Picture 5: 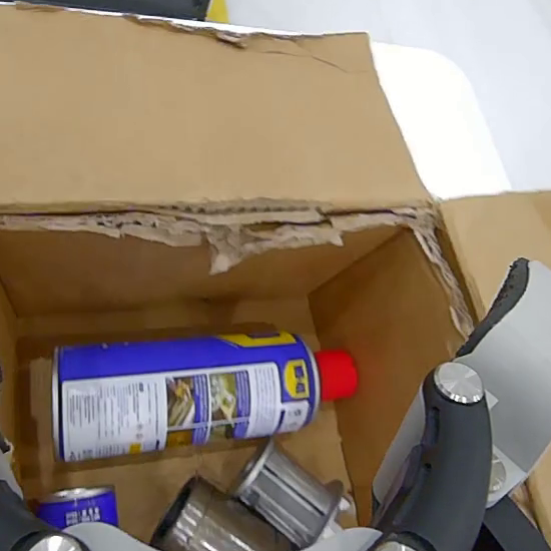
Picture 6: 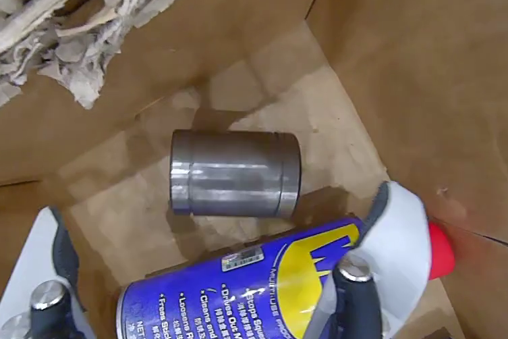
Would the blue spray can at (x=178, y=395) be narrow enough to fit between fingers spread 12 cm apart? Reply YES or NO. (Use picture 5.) YES
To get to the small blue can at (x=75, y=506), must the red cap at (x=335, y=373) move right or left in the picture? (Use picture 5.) left
